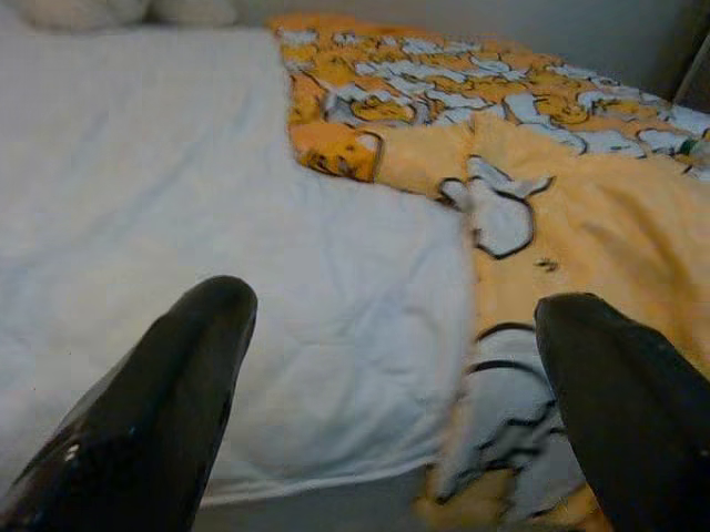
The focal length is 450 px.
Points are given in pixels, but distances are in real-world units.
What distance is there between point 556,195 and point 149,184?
421mm

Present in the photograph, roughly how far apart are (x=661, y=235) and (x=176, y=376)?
444 mm

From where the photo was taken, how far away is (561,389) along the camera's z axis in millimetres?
92

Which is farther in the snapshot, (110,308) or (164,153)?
(164,153)

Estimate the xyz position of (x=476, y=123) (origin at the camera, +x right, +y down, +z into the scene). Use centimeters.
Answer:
(15.1, -18.4, 57.8)

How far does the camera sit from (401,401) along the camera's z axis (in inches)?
13.62

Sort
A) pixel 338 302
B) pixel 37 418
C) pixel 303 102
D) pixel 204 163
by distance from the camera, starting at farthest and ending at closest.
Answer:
pixel 303 102
pixel 204 163
pixel 338 302
pixel 37 418

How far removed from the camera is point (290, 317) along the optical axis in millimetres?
355

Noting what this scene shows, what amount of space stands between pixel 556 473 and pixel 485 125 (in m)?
0.40

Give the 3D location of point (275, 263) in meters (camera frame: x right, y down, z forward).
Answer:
(-0.072, -0.003, 0.398)

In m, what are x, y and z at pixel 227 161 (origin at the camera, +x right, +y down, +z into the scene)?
(-0.157, -0.127, 0.546)

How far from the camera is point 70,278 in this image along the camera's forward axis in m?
0.35

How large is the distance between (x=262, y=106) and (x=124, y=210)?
0.35 m

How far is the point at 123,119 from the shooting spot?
24.43 inches

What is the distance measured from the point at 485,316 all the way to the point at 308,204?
0.22 m

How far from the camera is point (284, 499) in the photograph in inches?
13.45

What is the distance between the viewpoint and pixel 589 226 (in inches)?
16.55

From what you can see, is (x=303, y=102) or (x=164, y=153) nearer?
(x=164, y=153)

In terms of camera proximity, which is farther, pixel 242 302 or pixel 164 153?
pixel 164 153

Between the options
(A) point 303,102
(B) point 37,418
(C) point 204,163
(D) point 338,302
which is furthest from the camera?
(A) point 303,102

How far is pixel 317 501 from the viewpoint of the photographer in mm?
354

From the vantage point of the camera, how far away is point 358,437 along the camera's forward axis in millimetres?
337

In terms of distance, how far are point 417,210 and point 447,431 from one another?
0.757ft
